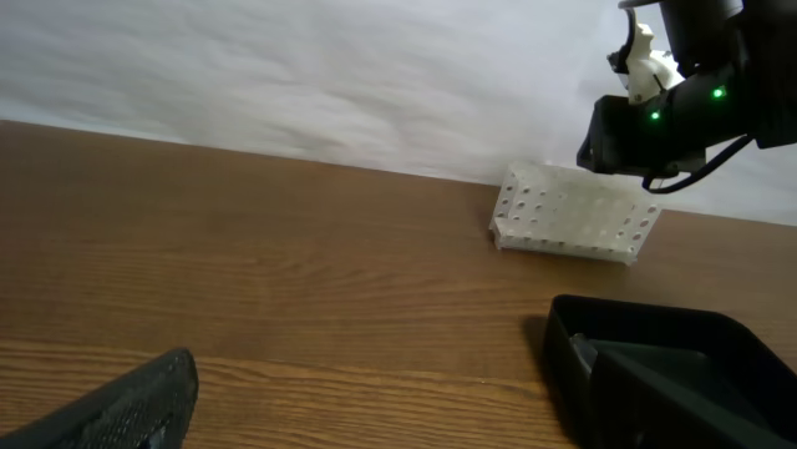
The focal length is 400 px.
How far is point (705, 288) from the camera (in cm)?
48.2
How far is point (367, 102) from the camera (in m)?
0.581
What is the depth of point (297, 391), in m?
0.282
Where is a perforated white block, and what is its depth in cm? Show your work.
Location: (570, 212)
Edge pixels: (497, 203), (653, 223)
Size in pixels = sqrt((653 - 497)^2 + (223 - 203)^2) = 157 px
Actual size ≈ 18.4 cm
Distance = focal length * actual size / size in pixels = 400 * 18.4 / 157 = 46.9 cm
